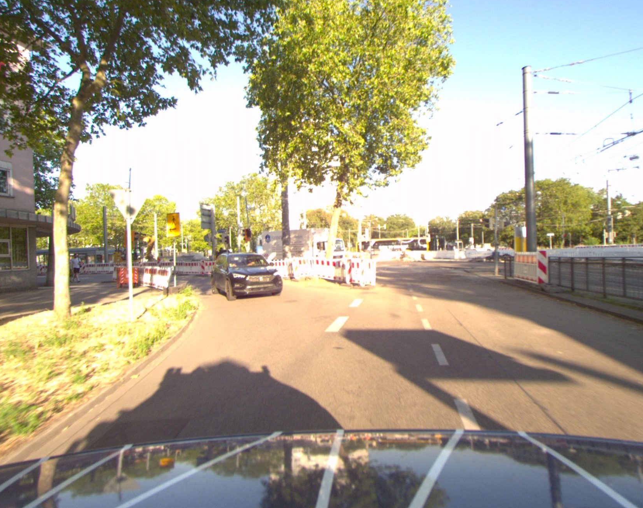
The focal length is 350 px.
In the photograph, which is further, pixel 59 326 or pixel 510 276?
pixel 510 276

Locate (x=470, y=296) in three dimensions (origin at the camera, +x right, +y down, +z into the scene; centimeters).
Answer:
(476, 133, 1088)

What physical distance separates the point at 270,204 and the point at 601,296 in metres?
70.0

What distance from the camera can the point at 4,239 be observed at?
1652 cm

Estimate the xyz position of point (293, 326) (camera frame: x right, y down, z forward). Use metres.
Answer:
(-0.58, 1.63, 8.00)

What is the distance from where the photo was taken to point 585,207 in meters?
70.3

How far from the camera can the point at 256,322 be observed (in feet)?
28.4

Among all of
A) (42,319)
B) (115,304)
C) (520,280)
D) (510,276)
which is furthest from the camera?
(510,276)

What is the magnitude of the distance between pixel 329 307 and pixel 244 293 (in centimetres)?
303

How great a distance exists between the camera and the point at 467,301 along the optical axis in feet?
32.2

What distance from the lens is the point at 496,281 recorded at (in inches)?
566

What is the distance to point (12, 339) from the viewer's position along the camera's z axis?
6.97 metres

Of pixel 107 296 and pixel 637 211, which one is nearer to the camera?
pixel 107 296

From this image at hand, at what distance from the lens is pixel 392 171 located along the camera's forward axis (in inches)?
819

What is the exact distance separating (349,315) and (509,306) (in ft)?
13.5

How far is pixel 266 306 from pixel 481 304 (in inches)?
247

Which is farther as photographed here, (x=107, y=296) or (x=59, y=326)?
(x=107, y=296)

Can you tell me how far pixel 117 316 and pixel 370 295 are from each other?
24.5 ft

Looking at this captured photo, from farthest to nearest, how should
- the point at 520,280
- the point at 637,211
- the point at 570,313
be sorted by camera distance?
the point at 637,211
the point at 520,280
the point at 570,313

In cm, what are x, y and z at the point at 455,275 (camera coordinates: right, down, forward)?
(741, 115, 1883)

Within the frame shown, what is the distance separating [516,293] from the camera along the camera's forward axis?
10831 millimetres

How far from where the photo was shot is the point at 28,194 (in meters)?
17.4

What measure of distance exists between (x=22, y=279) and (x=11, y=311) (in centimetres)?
697
